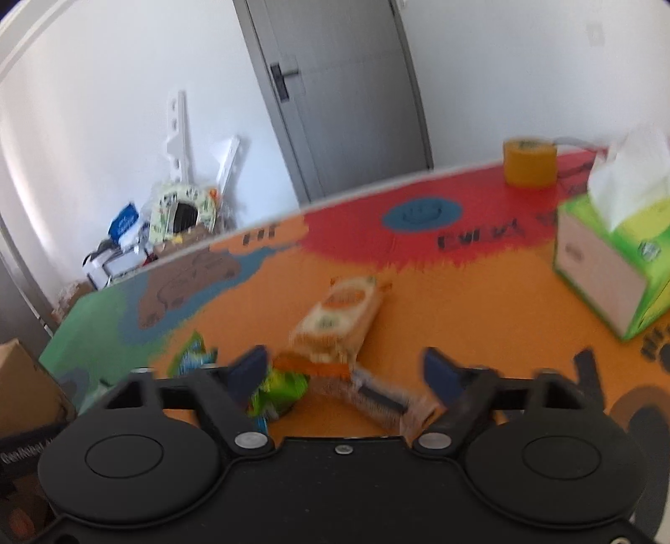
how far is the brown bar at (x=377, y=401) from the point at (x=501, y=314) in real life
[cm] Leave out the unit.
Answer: 11.1
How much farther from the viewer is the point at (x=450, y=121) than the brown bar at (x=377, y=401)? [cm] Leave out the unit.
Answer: 119.5
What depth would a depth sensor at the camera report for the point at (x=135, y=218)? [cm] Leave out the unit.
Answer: 169.7
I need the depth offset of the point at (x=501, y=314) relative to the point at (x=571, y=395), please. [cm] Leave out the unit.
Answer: 13.3
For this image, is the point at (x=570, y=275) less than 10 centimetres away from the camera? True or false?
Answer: false
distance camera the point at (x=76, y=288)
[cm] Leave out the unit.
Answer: 177.0
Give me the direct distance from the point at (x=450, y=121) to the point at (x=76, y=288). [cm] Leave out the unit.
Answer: 277.3
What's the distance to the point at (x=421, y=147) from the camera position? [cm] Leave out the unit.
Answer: 177.1
